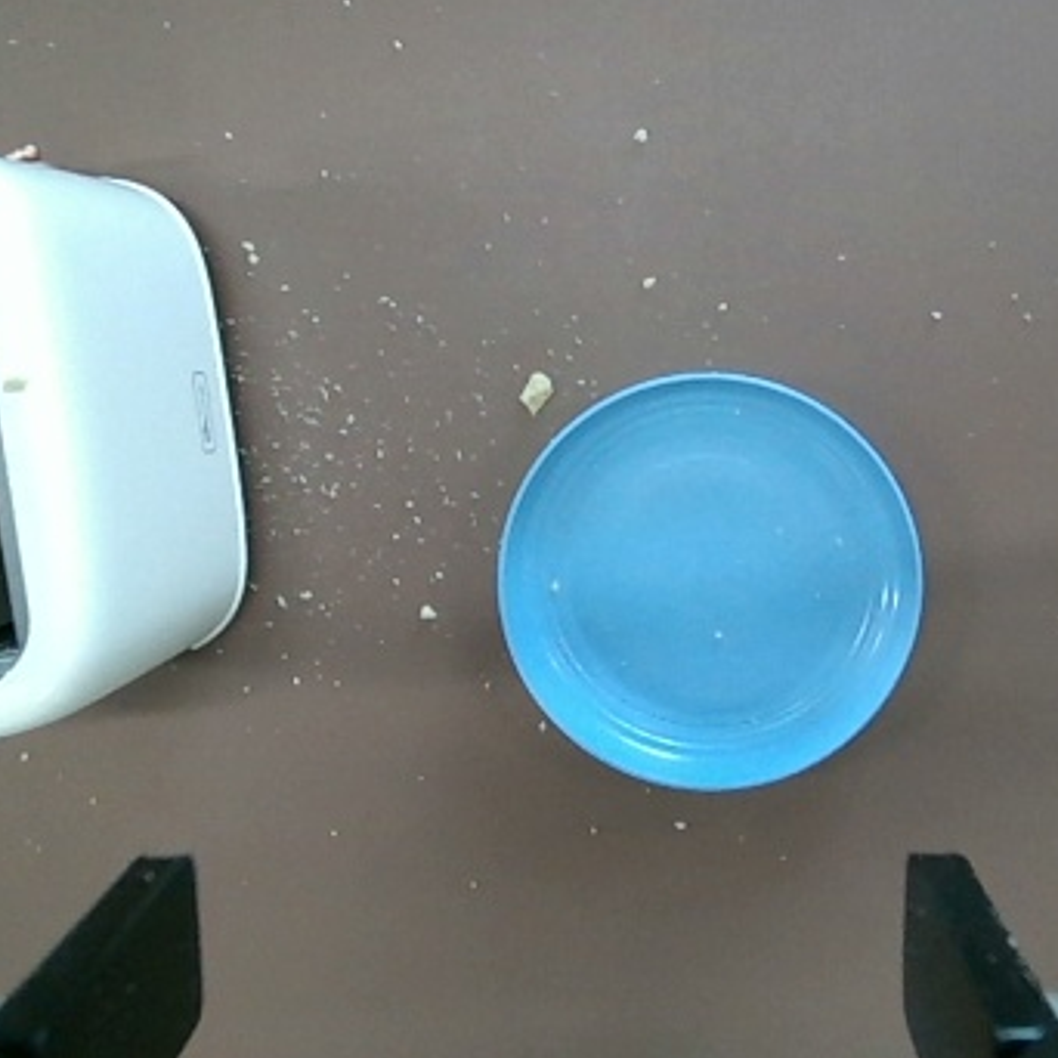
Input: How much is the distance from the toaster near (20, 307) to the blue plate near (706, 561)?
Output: Straight line: 12.4 in.
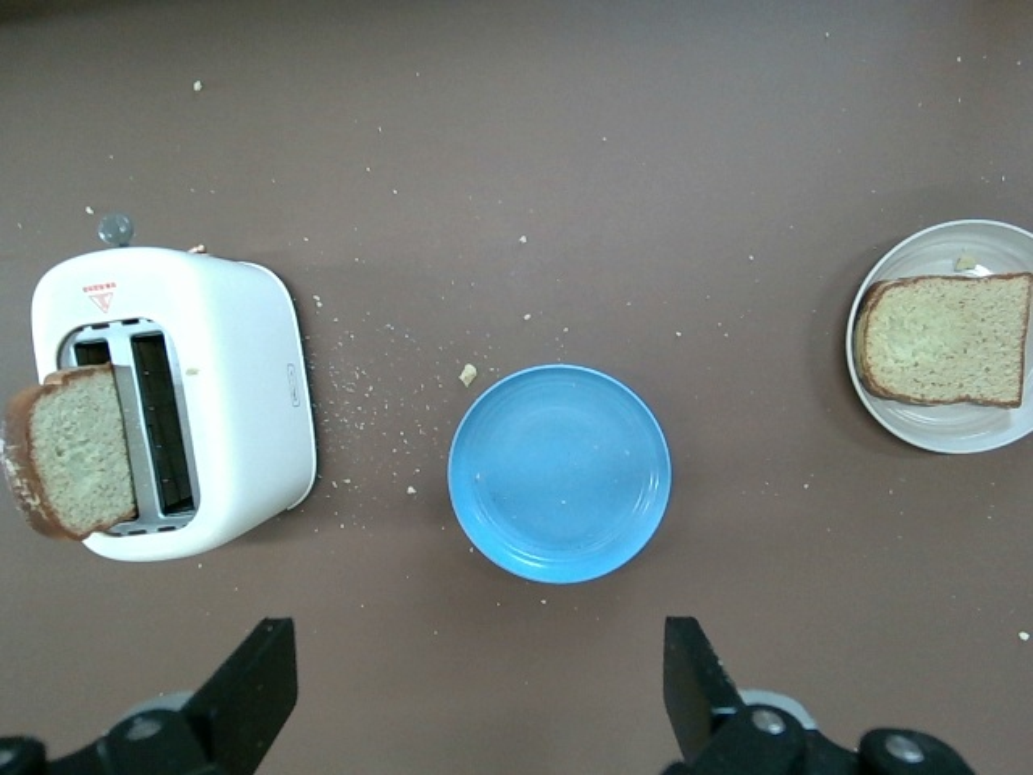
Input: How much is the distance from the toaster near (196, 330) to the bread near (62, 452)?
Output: Straight line: 4.3 in.
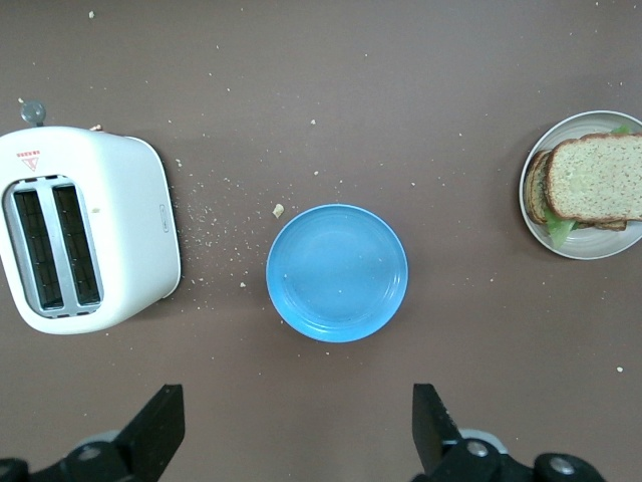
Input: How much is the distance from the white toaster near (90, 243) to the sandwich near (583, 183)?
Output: Straight line: 22.6 in.
